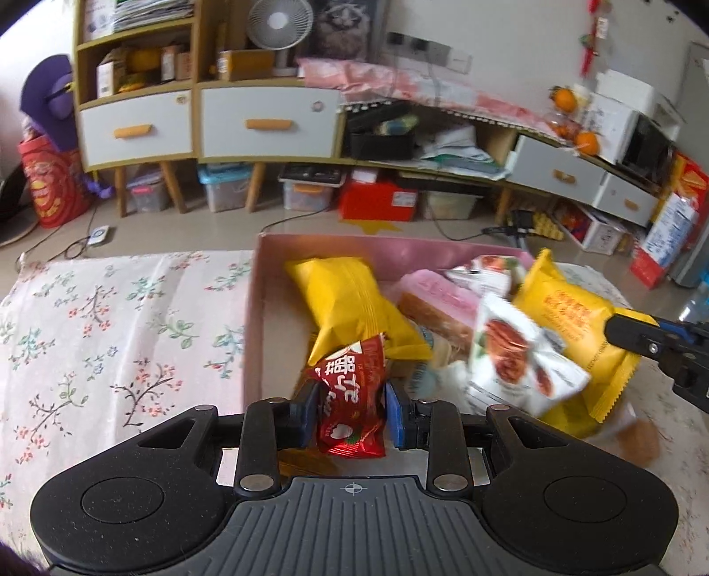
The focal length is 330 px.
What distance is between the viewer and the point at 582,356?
0.586 ft

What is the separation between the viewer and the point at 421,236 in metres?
0.998

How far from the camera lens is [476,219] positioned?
113.1cm

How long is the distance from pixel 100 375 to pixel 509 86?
142.4 cm

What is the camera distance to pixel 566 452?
6.2cm

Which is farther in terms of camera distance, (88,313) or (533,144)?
(533,144)

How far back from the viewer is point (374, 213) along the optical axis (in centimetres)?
101.1

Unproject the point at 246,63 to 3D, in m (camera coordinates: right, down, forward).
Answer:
(-0.277, -0.617, 0.638)

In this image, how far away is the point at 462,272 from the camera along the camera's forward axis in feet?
0.892

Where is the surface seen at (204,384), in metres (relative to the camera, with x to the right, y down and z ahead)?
(-0.100, 0.051, 0.199)

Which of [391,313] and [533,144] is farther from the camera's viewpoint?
[533,144]

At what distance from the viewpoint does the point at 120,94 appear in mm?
581

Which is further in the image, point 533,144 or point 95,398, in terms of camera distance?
point 533,144

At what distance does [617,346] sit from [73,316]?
404 millimetres

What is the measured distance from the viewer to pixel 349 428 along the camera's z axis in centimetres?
13.3

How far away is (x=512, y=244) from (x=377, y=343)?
104.1 cm

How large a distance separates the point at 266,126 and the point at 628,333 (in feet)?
2.859

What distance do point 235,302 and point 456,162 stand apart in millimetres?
870

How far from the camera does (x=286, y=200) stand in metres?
0.977

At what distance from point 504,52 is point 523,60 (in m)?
0.090

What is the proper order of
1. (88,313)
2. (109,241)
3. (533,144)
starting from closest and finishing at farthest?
(88,313) → (109,241) → (533,144)

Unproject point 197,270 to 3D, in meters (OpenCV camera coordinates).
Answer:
(-0.142, -0.032, 0.273)

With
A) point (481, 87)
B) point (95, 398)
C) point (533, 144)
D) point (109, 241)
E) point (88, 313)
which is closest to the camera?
point (95, 398)
